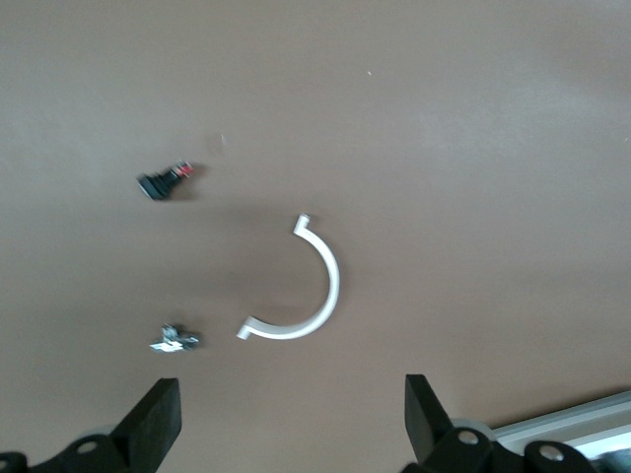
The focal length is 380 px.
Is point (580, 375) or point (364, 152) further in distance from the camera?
point (580, 375)

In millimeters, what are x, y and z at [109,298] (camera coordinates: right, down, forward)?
(-302, 83, 549)

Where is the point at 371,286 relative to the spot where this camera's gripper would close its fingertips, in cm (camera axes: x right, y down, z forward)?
(8.2, 0.0, 35.6)

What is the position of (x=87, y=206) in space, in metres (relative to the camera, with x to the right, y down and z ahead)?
(-0.320, -0.048, 0.524)

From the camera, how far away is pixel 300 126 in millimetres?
485

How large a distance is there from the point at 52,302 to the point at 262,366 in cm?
32.3

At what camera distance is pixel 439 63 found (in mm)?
460

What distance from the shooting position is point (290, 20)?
461mm

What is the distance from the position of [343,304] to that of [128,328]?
31.7 cm

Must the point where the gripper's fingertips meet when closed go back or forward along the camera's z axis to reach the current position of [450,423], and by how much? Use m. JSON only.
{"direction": "back", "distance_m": 0.049}

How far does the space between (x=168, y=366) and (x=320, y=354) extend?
0.752ft

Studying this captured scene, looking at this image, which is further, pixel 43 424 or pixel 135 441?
pixel 43 424

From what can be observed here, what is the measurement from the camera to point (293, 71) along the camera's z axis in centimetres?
47.2

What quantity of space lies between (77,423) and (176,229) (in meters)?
0.363

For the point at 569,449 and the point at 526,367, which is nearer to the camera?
the point at 569,449

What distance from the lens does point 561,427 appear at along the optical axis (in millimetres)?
515

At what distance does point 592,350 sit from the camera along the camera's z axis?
1.691 ft

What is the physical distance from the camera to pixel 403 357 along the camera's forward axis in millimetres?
537

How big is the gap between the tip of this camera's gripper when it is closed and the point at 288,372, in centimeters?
41.2

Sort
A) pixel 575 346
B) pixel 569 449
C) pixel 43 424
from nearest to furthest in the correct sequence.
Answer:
pixel 569 449 < pixel 575 346 < pixel 43 424

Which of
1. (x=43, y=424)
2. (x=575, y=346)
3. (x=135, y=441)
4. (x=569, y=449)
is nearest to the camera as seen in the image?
(x=569, y=449)

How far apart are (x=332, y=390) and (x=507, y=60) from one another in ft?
1.612

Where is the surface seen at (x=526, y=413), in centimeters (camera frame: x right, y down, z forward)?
(29.8, 24.7, 54.1)

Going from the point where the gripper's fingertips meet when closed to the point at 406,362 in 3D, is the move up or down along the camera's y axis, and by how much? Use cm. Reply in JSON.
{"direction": "down", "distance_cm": 10.9}

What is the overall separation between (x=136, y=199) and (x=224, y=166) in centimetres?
13.2

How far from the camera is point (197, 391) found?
570mm

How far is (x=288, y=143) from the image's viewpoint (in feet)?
1.606
